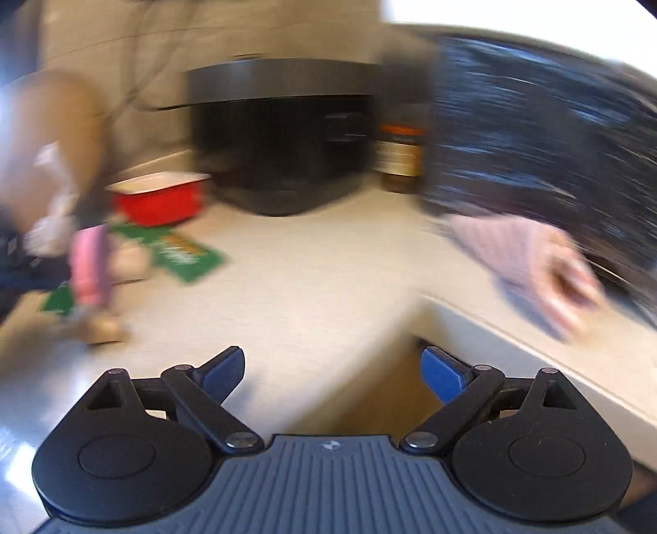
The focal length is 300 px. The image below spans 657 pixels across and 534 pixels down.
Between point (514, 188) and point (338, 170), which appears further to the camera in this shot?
point (338, 170)

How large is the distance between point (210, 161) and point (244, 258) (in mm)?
199

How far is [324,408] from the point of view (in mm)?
203

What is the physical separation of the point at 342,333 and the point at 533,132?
29.5 cm

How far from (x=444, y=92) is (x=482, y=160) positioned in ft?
0.323

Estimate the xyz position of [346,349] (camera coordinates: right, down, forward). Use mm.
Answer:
(10, 56, 230)

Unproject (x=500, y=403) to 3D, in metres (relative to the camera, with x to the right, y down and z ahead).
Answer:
(0.050, 0.038, 0.076)

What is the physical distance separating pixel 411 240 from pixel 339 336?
18.1 centimetres

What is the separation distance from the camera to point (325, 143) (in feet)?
1.251

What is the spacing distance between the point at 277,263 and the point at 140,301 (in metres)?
0.154

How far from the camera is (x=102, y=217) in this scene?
1.467ft

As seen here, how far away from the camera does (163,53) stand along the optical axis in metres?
0.438

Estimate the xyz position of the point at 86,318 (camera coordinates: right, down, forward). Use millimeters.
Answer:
(-222, 39, 208)

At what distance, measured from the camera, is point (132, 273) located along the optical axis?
28.6 cm

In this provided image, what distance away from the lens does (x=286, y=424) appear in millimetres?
177

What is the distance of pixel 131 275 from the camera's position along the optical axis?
28.7 cm

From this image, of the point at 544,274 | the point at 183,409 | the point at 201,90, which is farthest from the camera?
the point at 201,90

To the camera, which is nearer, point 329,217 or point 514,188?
point 514,188

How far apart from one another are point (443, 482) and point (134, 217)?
455 millimetres

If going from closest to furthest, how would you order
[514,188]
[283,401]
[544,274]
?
[283,401] < [544,274] < [514,188]

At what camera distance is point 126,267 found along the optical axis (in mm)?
281

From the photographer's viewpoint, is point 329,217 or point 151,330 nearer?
point 151,330

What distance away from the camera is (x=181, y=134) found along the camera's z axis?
0.568m
